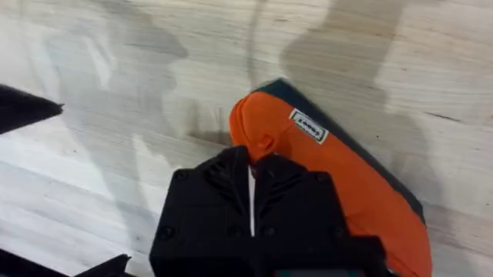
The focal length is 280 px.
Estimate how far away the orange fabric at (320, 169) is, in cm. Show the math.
True size ≈ 20.3 cm
Endpoints: (236, 104), (429, 253)
Size in pixels = √((429 − 236)² + (253 − 104)²) = 244 px
Depth = focal length × true size ÷ size in pixels = 280 × 20.3 ÷ 244 = 23.3 cm
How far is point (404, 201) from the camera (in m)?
0.24
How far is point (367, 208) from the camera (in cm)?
22.3
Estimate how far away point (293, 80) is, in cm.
28.3
